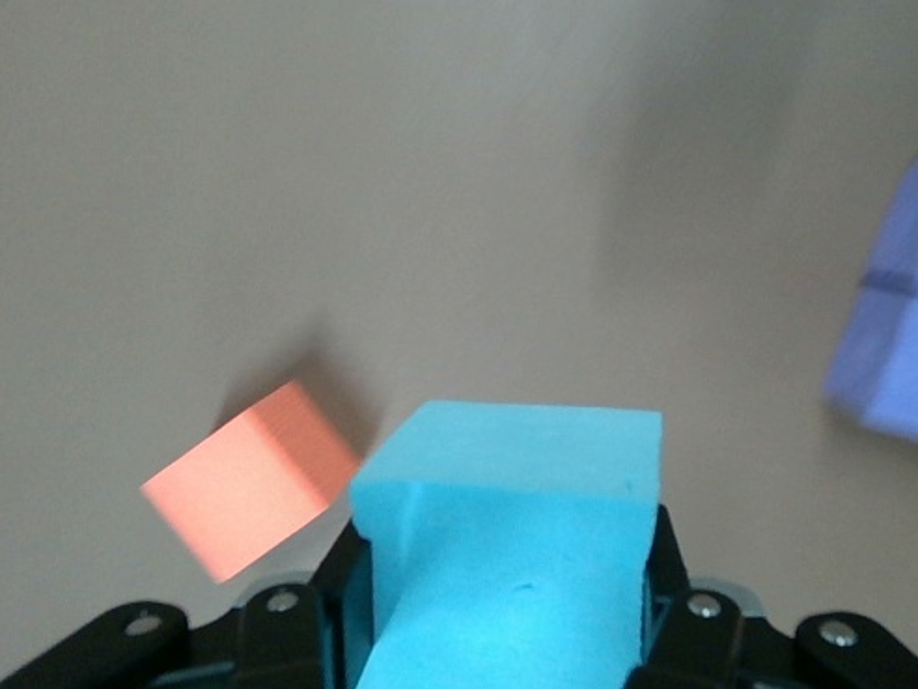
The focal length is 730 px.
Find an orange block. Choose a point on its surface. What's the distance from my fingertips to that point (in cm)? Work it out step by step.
Where the fingertips would meet: at (512, 561), depth: about 16.4 cm
Orange block: at (277, 465), depth: about 33.2 cm
Ahead = object depth - fingertip depth = 33.2 - 16.4 = 16.8 cm
Right of the fingertips: about -11.9 cm
Down from the fingertips: about 2.0 cm
Distance = sqrt(ahead^2 + right^2 + down^2) = sqrt(16.8^2 + (-11.9)^2 + 2.0^2) = 20.7 cm
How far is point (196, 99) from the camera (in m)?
0.37
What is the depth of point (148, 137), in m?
0.38
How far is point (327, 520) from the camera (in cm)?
39.7
